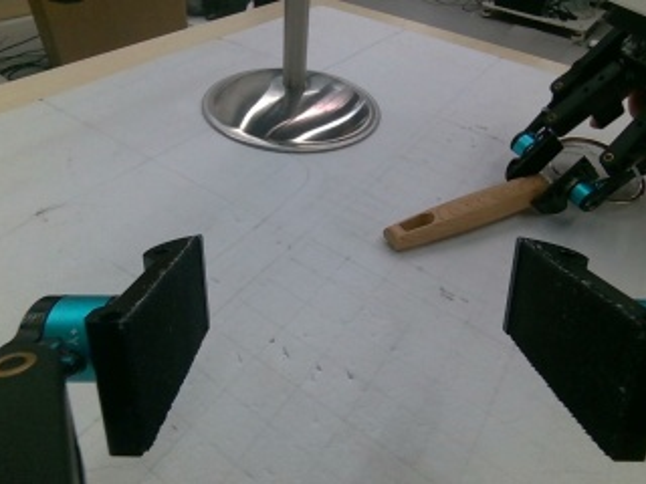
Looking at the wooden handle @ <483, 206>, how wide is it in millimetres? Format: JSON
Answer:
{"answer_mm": 20}
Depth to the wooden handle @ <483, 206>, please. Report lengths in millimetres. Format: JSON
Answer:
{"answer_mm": 268}
